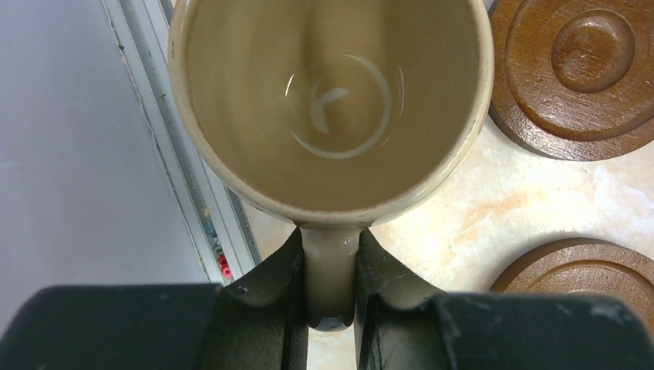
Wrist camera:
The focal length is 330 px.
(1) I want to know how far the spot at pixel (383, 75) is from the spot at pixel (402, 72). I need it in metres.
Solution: Looks like 0.018 m.
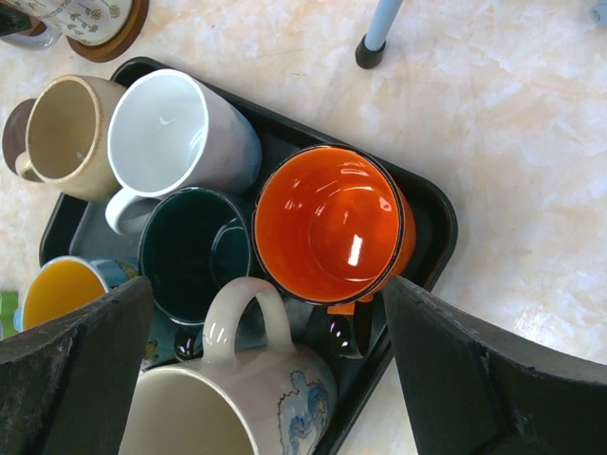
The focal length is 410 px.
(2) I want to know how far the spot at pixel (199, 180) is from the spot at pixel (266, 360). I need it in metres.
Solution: Looks like 0.121 m.
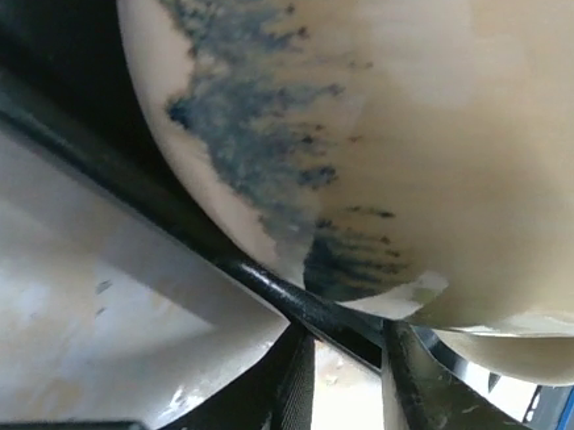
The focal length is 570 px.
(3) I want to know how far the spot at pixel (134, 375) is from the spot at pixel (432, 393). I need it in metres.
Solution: Looks like 0.066 m.
